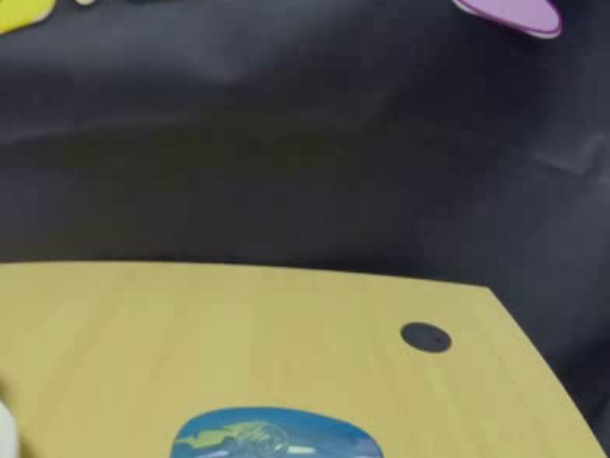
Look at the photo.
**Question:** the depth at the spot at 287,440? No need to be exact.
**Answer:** 9 cm

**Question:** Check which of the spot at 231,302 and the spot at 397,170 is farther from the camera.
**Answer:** the spot at 397,170

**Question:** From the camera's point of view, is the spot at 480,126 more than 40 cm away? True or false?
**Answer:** true

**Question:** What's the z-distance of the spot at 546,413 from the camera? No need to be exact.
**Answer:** 40 cm

